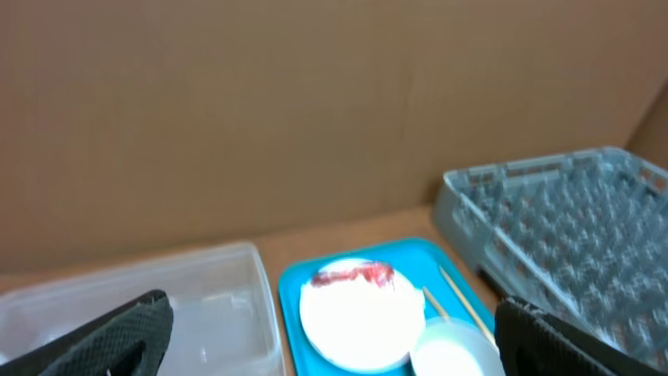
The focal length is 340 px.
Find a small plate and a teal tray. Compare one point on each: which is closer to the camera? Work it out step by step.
Small plate: at (362, 330), depth ≈ 50.6 cm
Teal tray: at (413, 255), depth ≈ 64.2 cm
Depths: 50.6 < 64.2
Answer: small plate
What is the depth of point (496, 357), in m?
0.464
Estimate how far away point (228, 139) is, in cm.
53.5
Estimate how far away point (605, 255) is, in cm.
62.2
